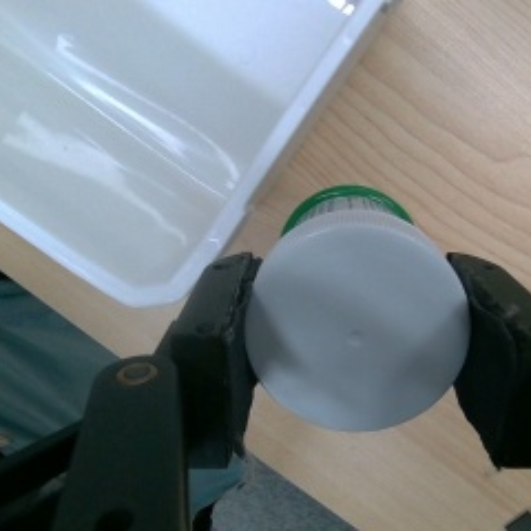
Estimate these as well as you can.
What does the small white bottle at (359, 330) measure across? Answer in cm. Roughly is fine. approximately 4 cm
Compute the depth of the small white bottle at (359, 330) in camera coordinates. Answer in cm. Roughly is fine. approximately 8 cm
